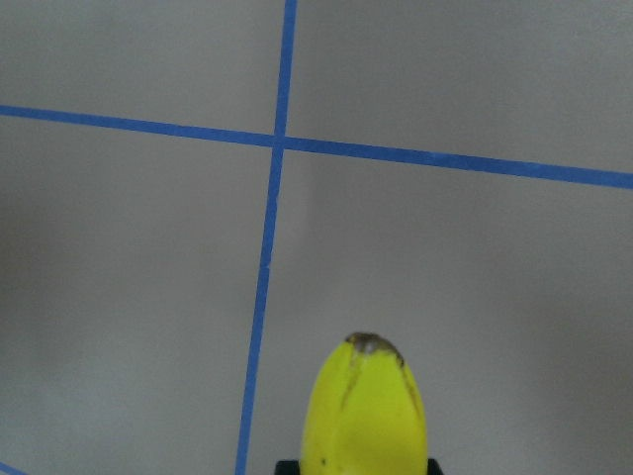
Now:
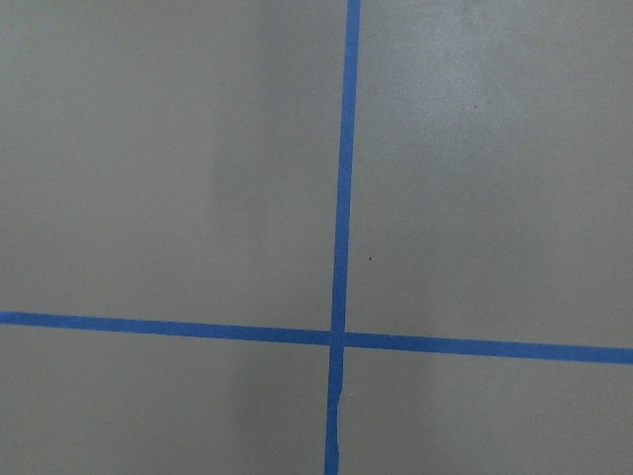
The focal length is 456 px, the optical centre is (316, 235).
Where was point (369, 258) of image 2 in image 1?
out of view
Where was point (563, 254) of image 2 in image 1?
out of view
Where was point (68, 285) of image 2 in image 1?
[522, 127]
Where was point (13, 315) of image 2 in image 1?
[447, 156]
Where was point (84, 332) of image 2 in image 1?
[539, 181]
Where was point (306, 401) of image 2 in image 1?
out of view
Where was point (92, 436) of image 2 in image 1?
[539, 293]
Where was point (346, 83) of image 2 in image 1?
out of view
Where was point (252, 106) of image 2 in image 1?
out of view
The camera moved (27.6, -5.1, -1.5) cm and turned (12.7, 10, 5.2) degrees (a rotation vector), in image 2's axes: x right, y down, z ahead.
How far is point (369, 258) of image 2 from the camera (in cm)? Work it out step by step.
In image 1: out of view, so can't triangulate
Estimated depth ≈ 32.5 cm
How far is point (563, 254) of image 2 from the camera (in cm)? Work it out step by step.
In image 1: out of view, so can't triangulate
Estimated depth ≈ 30.5 cm
